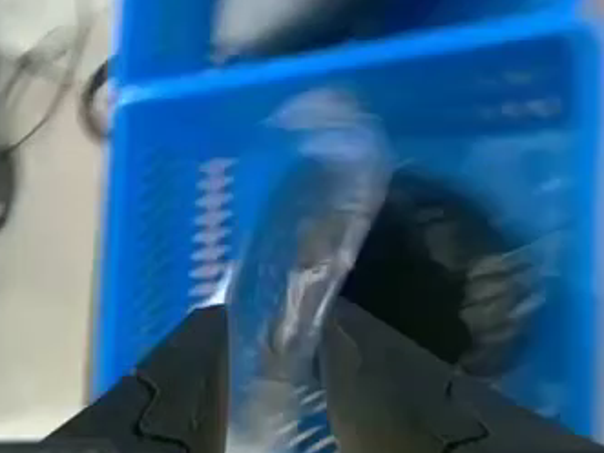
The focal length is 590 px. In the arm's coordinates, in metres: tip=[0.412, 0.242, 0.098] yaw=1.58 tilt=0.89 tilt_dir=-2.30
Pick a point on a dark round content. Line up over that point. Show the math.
Dark round content: pixel (442, 267)
Spot straight below the gripper: (442, 322)
Offset right in the picture ≈ 0.001 m
Offset up in the picture ≈ 0.016 m
Picture right, in the arm's axes = (cos(yaw), sin(yaw)) = (cos(1.58), sin(1.58)) = (-0.009, 1.000)
Picture up, in the arm's axes = (-sin(yaw), cos(yaw)) = (-1.000, -0.009)
Move = offset right · picture right + offset up · picture up = 0.001 · (-0.009, 1.000) + 0.016 · (-1.000, -0.009) = (-0.016, 0.001) m
New position = tip + move = (0.412, 0.242) + (-0.016, 0.001) = (0.396, 0.243) m
Distance to move = √((-0.016)² + 0.001²) = 0.016 m
Already lined up (within 0.02 m)? 0.016 < 0.02, so yes
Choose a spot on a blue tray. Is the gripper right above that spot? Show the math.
Blue tray: pixel (165, 227)
Spot straight below the gripper: (442, 322)
Offset right in the picture ≈ -0.093 m
Offset up in the picture ≈ 0.038 m
Picture right, in the arm's axes = (cos(yaw), sin(yaw)) = (cos(1.58), sin(1.58)) = (-0.009, 1.000)
Picture up, in the arm's axes = (-sin(yaw), cos(yaw)) = (-1.000, -0.009)
Move = offset right · picture right + offset up · picture up = -0.093 · (-0.009, 1.000) + 0.038 · (-1.000, -0.009) = (-0.037, -0.093) m
New position = tip + move = (0.412, 0.242) + (-0.037, -0.093) = (0.375, 0.149) m
Distance to move = √((-0.037)² + (-0.093)²) = 0.100 m
Lined up (within 0.02 m)? 0.100 ≥ 0.02, so no
